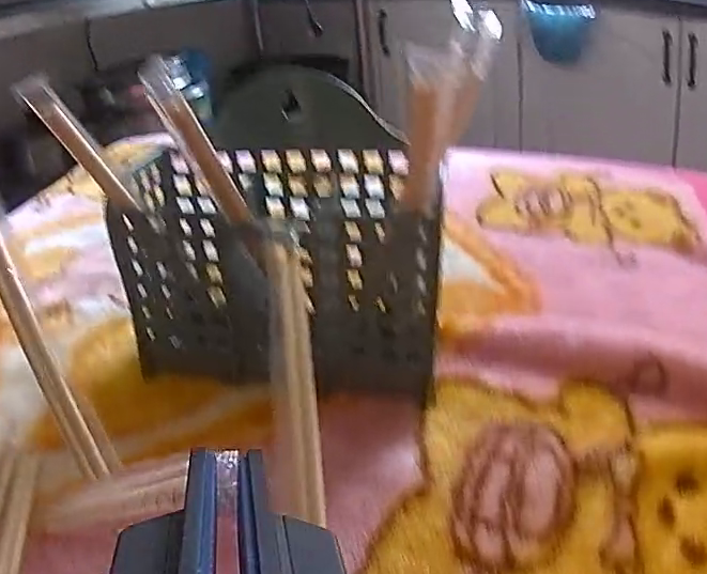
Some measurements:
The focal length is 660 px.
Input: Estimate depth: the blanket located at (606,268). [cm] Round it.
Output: roughly 49cm
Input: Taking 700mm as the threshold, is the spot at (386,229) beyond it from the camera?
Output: no
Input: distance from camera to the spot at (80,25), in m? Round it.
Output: roughly 1.36m
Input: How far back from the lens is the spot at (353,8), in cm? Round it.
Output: roughly 168cm
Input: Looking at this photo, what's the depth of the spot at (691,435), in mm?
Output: roughly 314mm
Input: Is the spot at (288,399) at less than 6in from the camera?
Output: no
